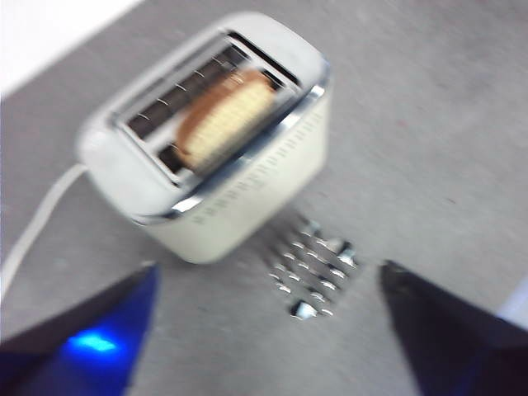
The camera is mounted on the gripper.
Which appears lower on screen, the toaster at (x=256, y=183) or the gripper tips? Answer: the gripper tips
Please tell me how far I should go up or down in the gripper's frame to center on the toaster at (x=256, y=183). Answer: down: 49 mm
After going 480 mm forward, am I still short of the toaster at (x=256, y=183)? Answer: nope
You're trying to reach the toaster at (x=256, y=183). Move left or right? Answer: left
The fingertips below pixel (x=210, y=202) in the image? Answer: yep
